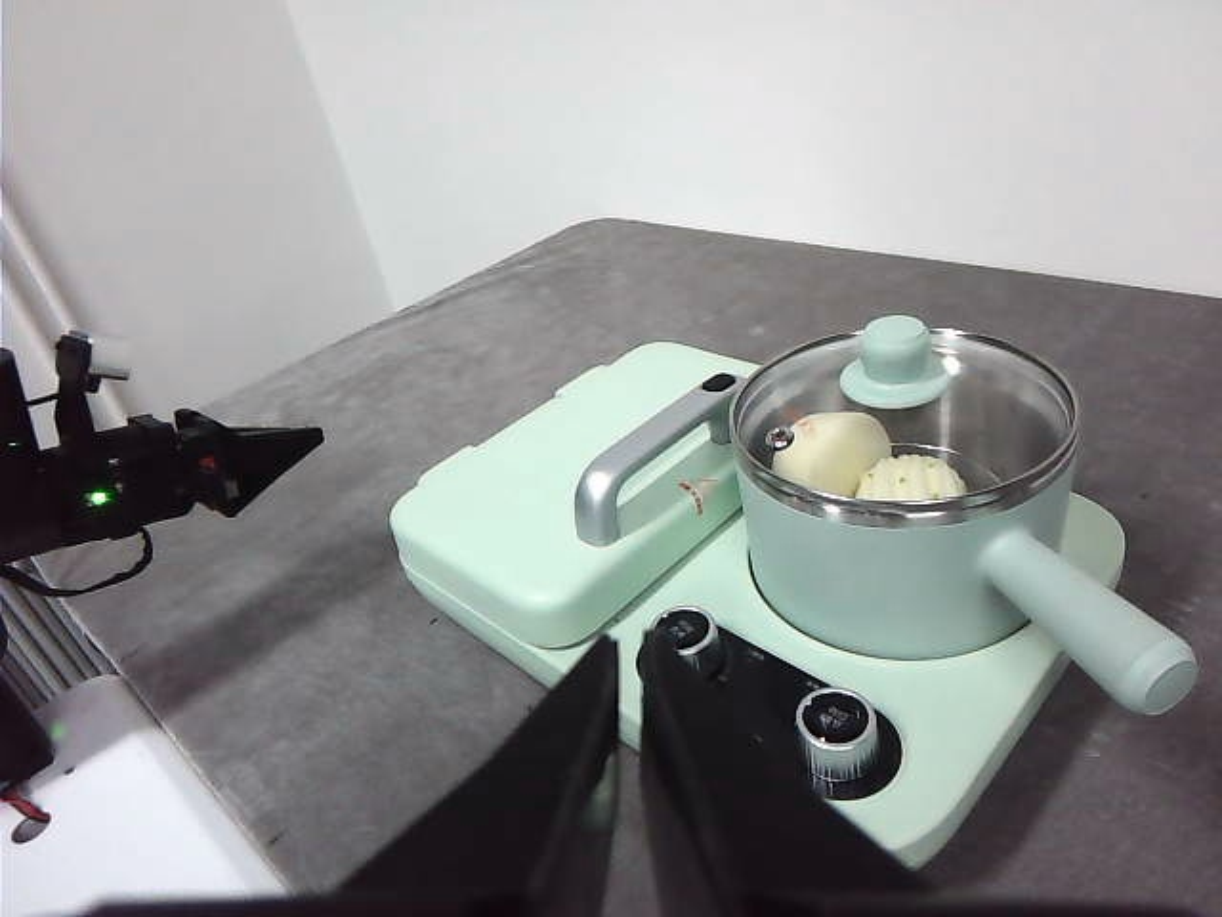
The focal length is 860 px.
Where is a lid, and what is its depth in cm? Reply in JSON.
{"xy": [961, 400], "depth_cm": 42.0}
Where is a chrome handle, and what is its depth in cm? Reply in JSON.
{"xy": [707, 405], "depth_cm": 47.8}
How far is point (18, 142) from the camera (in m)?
1.284
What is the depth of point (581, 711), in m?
0.096
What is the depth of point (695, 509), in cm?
47.9
